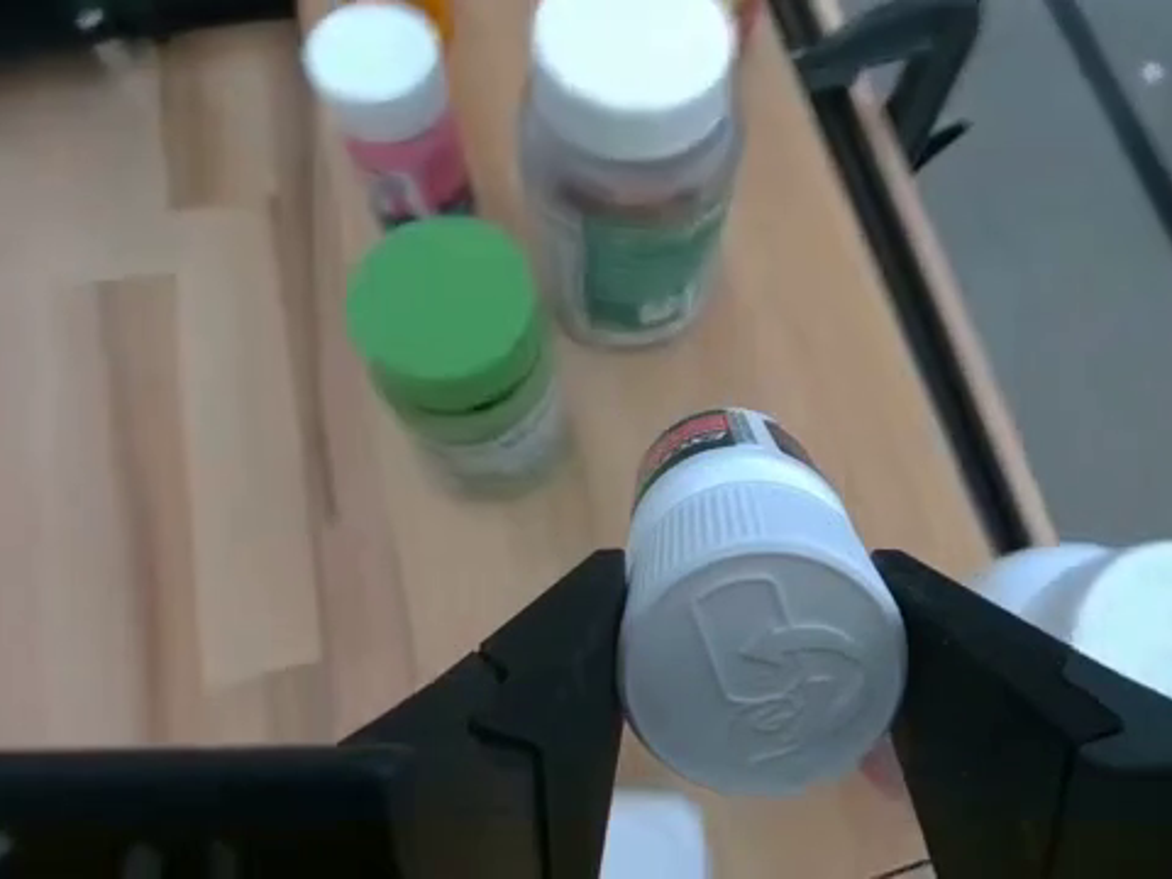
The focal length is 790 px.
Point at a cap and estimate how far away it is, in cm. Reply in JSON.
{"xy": [631, 59], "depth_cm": 18.9}
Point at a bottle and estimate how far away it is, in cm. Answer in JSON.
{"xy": [631, 135], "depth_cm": 19.0}
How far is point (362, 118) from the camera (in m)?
0.23
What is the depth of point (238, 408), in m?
0.32
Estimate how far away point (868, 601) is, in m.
0.09
